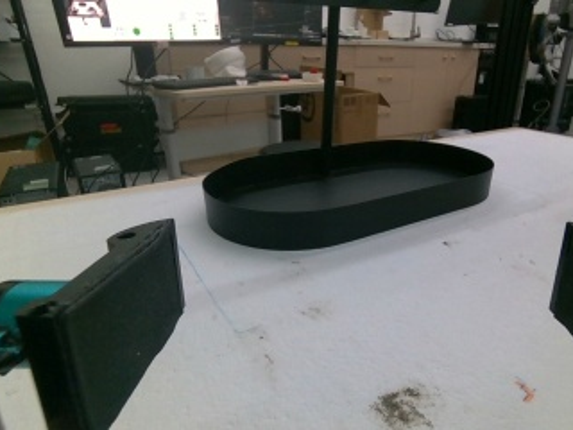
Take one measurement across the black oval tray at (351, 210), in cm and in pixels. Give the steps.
True size ≈ 24.7 cm
Opposite edges: (208, 212), (489, 175)
Apparent size = √((489 − 208)² + (212 − 175)²) = 283 px
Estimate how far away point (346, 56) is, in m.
2.72
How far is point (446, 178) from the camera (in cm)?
43.3
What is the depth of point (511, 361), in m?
0.18
